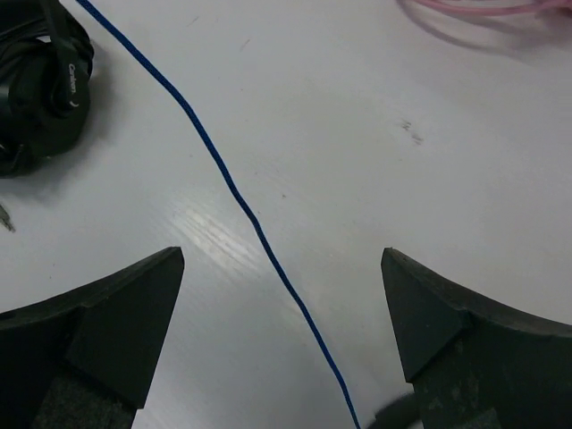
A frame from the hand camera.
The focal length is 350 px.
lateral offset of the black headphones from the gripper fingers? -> My estimate is 18.4cm left.
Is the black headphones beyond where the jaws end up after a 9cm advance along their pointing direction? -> yes
